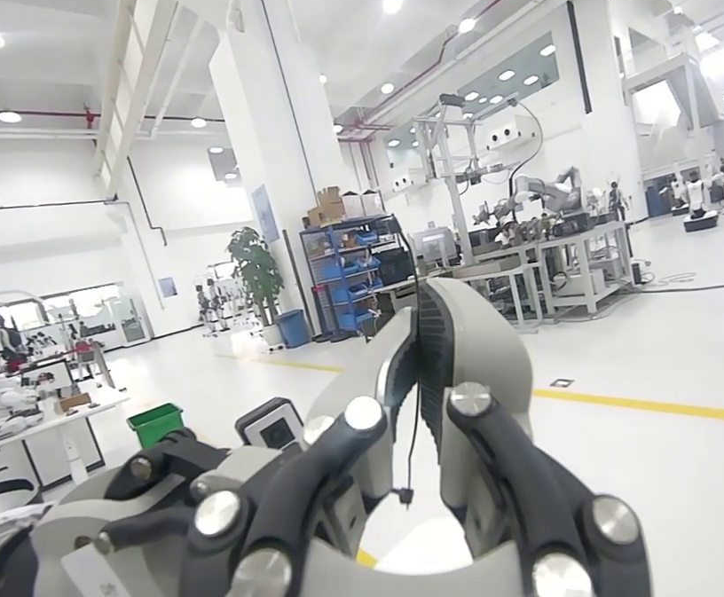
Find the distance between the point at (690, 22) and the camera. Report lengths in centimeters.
544.8 centimeters
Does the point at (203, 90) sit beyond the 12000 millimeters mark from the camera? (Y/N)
N
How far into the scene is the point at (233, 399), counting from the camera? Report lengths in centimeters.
407.0 centimeters
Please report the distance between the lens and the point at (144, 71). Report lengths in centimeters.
571.2 centimeters
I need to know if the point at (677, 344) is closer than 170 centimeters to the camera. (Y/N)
N
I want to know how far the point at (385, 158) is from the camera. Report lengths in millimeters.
7112 millimeters
